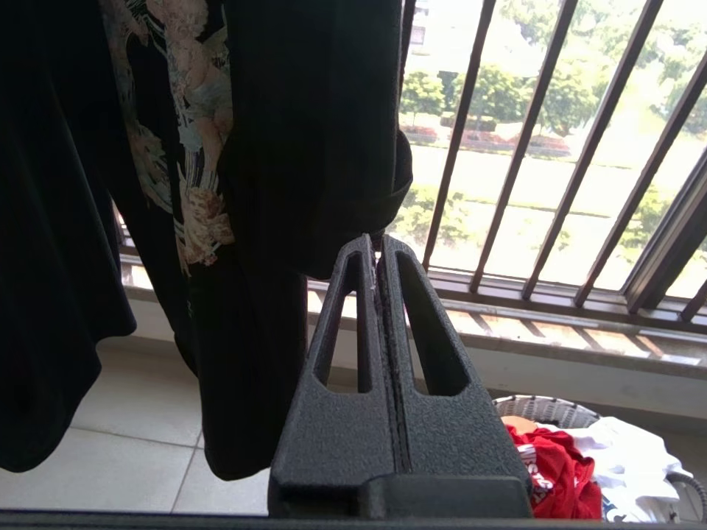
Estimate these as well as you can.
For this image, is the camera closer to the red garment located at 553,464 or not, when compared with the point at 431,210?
Yes.

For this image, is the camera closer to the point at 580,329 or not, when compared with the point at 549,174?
No.

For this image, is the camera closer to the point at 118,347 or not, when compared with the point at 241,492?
No.

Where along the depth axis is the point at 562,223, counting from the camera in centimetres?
The range from the camera to the point at 562,223 is 103.0 cm.

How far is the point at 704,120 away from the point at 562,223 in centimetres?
Measured point to point, the point at 704,120 and the point at 562,223 are 29.8 cm apart.

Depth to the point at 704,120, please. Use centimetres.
Relative to the camera, the point at 704,120 sits at a depth of 90.5 cm.

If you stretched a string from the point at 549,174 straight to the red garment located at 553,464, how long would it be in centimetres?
Going straight from the point at 549,174 to the red garment located at 553,464 covers 55.9 cm.

